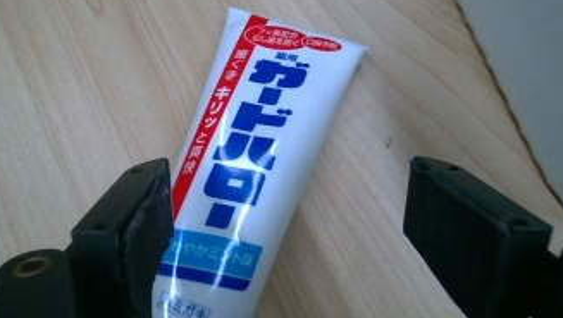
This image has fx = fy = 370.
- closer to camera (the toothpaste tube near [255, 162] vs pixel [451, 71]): The toothpaste tube near [255, 162]
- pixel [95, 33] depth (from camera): 6.5 inches
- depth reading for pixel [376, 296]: 5.7 inches
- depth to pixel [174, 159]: 6.0 inches
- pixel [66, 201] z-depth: 5.8 inches
